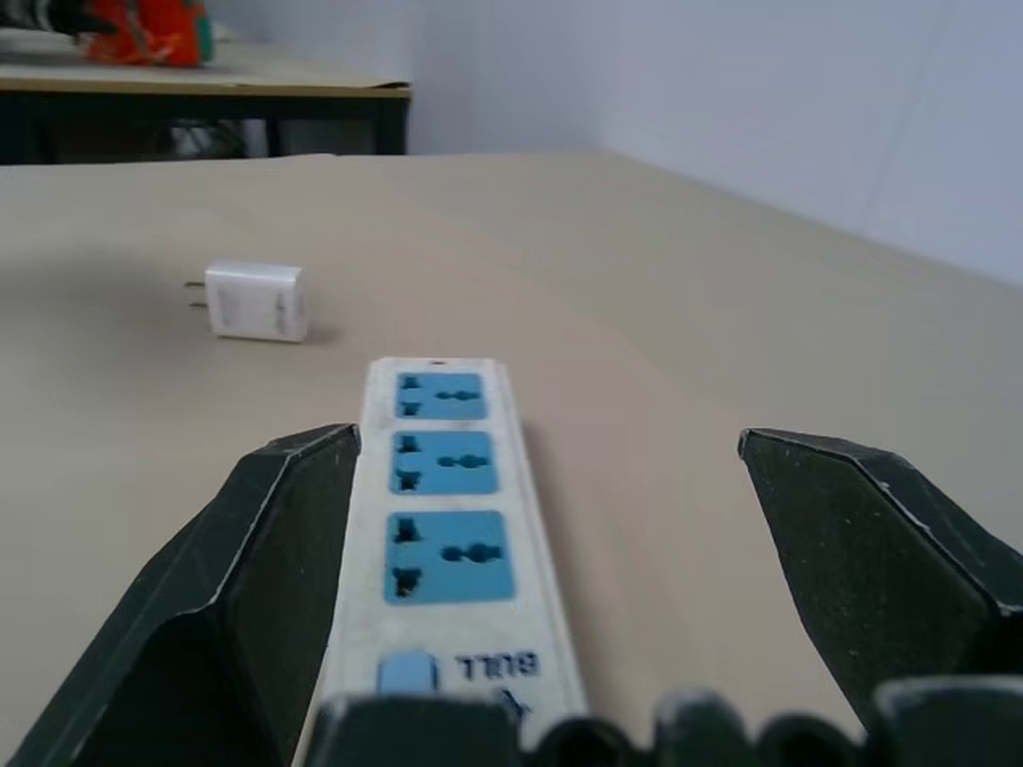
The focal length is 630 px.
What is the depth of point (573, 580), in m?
0.219
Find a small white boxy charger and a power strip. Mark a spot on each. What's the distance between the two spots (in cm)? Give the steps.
Small white boxy charger: at (253, 299), depth ~ 32.6 cm
Power strip: at (449, 600), depth ~ 16.9 cm
Difference across the image ~ 15.4 cm
Depth difference = 32.6 - 16.9 = 15.7 cm
Total distance = sqrt(difference across the image**2 + depth difference**2) = sqrt(15.4**2 + 15.7**2) = 22.0 cm
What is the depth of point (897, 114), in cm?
58.8
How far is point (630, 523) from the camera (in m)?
0.247
